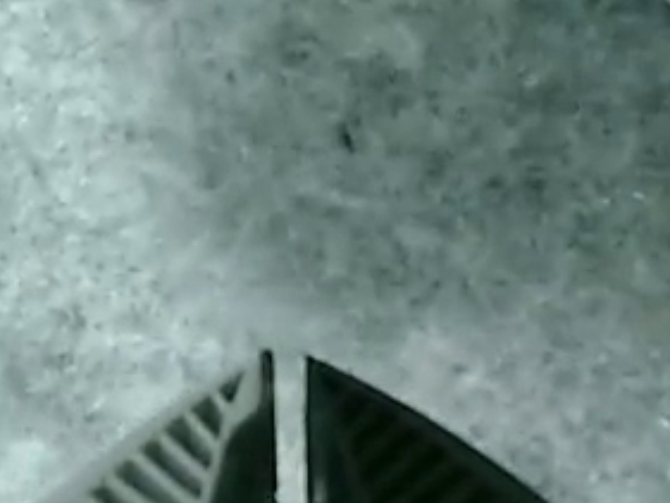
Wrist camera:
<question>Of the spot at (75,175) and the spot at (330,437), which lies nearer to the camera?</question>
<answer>the spot at (330,437)</answer>
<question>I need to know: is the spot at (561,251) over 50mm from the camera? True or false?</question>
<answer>true</answer>
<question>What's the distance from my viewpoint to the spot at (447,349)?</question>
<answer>134mm</answer>
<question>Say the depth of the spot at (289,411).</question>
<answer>141mm</answer>
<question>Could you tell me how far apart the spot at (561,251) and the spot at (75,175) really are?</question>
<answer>61mm</answer>
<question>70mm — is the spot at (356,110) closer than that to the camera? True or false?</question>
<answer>false</answer>
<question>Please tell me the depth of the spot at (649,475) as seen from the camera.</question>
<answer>134mm</answer>
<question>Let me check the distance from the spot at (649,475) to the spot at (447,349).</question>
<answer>30mm</answer>
